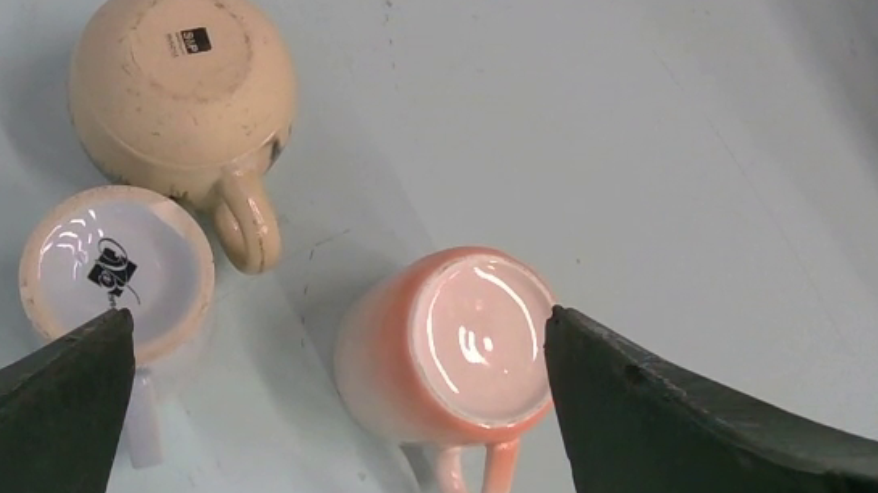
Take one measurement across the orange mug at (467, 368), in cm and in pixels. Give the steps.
Actual span ≈ 8.5 cm
Endpoints: (383, 280), (526, 429)
Span in the image = √((526 - 383)² + (429 - 280)²) = 207 px
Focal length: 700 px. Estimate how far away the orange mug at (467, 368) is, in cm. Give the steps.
Distance = focal length × actual span / span in the image = 700 × 8.5 / 207 = 28.7 cm
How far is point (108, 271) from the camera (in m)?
0.25
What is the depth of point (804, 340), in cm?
44.6
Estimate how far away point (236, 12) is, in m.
0.29
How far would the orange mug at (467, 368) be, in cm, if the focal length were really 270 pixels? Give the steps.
Distance = focal length × actual span / span in the image = 270 × 8.5 / 207 = 11.1 cm
